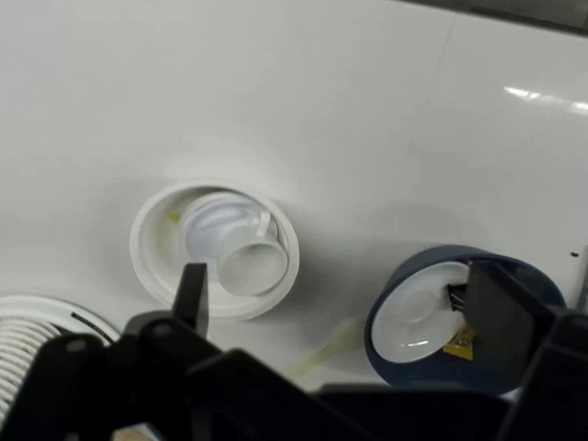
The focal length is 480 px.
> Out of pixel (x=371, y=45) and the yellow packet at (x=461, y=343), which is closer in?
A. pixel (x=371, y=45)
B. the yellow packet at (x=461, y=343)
A
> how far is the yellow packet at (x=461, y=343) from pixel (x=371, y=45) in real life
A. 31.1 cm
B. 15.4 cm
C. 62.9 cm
A
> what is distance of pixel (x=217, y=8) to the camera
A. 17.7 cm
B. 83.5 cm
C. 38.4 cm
C
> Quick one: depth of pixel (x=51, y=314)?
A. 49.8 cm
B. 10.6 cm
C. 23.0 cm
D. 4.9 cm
A
